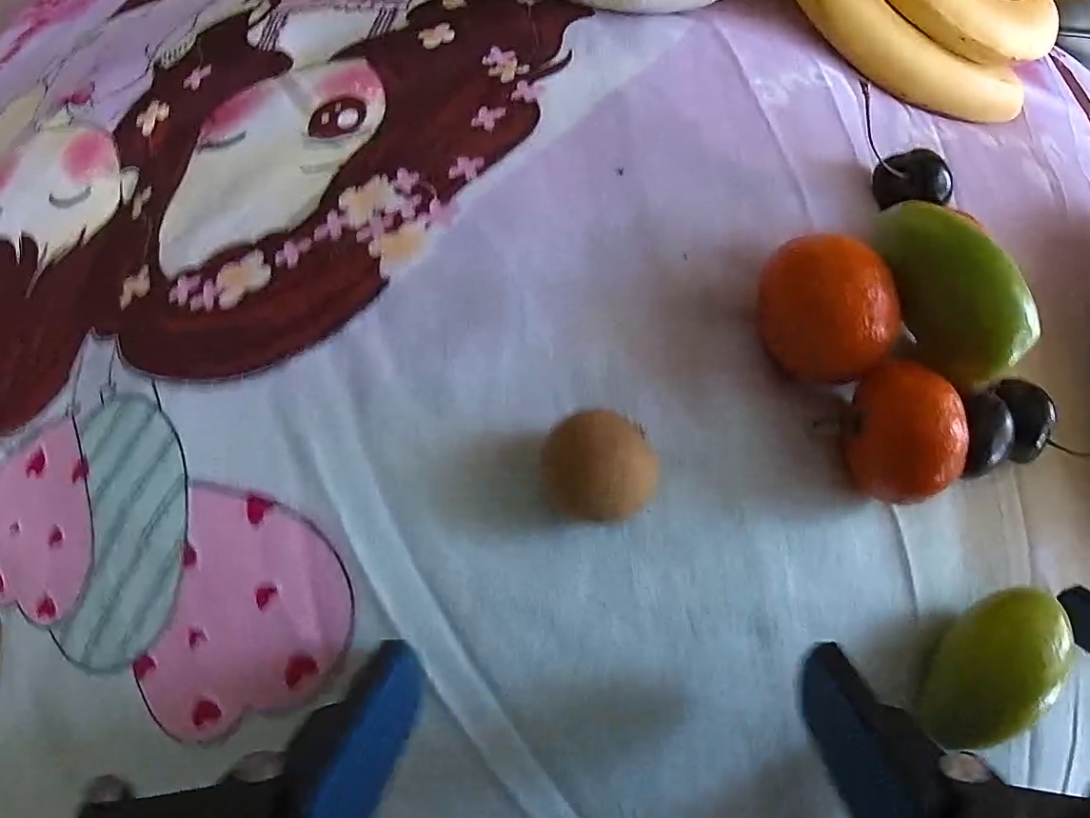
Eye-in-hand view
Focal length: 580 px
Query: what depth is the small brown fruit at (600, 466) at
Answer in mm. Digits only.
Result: 117
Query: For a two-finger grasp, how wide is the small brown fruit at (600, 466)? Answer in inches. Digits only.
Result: 1.0
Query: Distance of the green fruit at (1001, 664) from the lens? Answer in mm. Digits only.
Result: 118
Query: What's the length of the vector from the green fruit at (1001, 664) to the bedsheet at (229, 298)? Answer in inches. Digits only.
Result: 8.9
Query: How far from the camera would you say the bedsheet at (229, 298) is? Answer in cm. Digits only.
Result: 13.0
